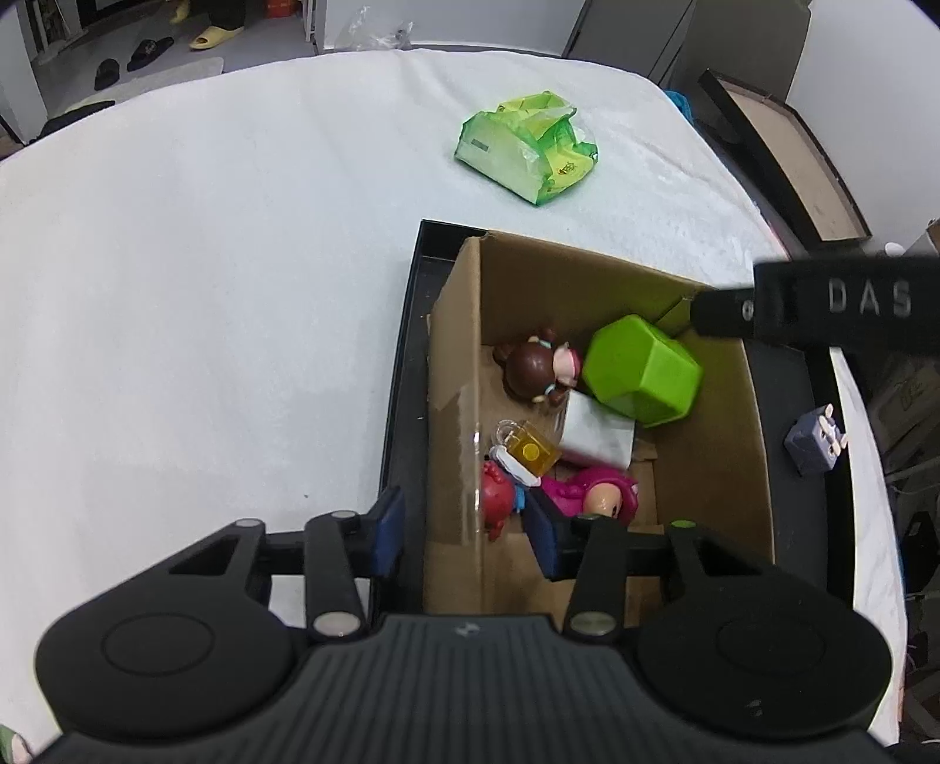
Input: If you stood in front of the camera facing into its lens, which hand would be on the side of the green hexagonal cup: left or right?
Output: Left.
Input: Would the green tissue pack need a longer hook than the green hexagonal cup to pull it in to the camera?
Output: Yes.
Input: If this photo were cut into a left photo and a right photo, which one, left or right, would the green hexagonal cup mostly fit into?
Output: Right.
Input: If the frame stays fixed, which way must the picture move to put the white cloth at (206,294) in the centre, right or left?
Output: Right.
